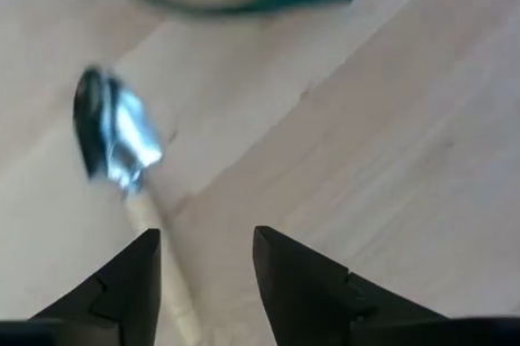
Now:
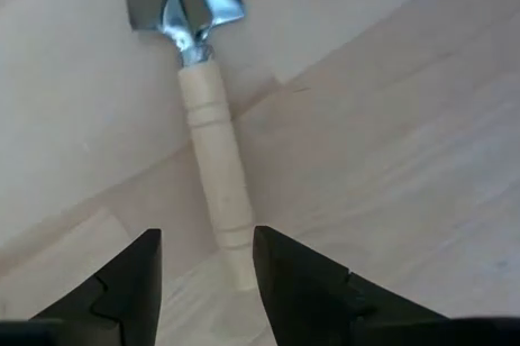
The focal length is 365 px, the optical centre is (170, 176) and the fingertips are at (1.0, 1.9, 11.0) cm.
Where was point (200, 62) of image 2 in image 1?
[137, 194]
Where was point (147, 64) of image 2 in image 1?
[100, 206]
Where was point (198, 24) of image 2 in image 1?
[132, 166]
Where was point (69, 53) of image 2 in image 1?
[48, 202]
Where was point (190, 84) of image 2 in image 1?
[131, 209]
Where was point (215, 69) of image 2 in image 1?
[148, 197]
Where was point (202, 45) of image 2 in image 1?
[137, 181]
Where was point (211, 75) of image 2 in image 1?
[146, 201]
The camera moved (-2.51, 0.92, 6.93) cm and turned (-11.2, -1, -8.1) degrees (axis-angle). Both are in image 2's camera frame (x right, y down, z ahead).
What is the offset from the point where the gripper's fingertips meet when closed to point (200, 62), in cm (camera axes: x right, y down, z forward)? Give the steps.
Same point in image 1: (137, 194)
Lens distortion: small
Corrected for the turn = (137, 194) rotated by (11.2, 1, 8.1) degrees = (146, 118)
Disparity in y = 118 − 62 = 56 px
Pixels from centre = 118 − 176 = -58 px
Depth = (focal length × move down − pixels from centre × move ahead) / disparity = (365 × 0.92 − (-58) × 6.93) / 56 = (335.8 − (-401.94)) / 56 = 737.74 / 56 = 13.2 cm
Right of the camera = (x − centre x) × depth / focal length = (200 − 170) × 13.2 / 365 = 1.1 cm
Down from the camera = (y − centre y) × depth / focal length = (62 − 176) × 13.2 / 365 = -4.1 cm
From the fingertips = (right, down, depth) − fingertips = (1.1, -4.1, 13.2) − (1.0, 1.9, 11.0) = (0.1, -6.0, 2.2) cm
Between the fingers? no
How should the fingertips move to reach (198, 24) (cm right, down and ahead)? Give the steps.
Same point in image 1: (132, 166)
Lens distortion: small
Corrected for the turn = (132, 166) rotated by (11.2, 1, 8.1) degrees = (144, 89)
Disparity in y = 89 − 24 = 65 px
Pixels from centre = 89 − 176 = -87 px
Depth = (focal length × move down − pixels from centre × move ahead) / disparity = (365 × 0.92 − (-87) × 6.93) / 65 = (335.8 − (-602.91)) / 65 = 938.71 / 65 = 14.4 cm
Right of the camera = (x − centre x) × depth / focal length = (198 − 170) × 14.4 / 365 = 1.1 cm
Down from the camera = (y − centre y) × depth / focal length = (24 − 176) × 14.4 / 365 = -6.0 cm
From the fingertips = (right, down, depth) − fingertips = (1.1, -6.0, 14.4) − (1.0, 1.9, 11.0) = (0.1, -7.9, 3.4) cm
Between the fingers? no
